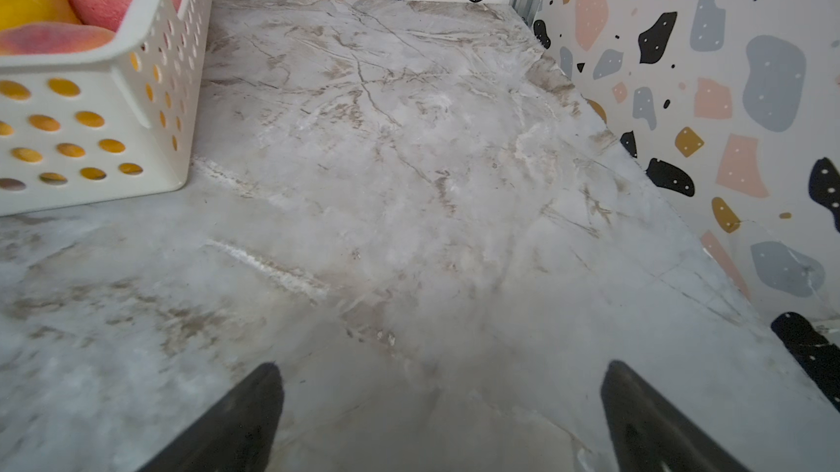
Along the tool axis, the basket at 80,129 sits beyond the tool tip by 7 centimeters.
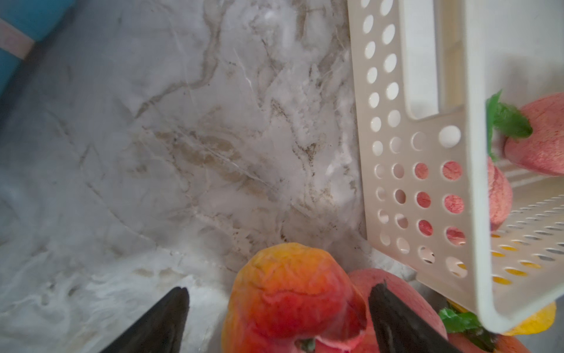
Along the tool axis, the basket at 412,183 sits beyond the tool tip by 4 centimeters.
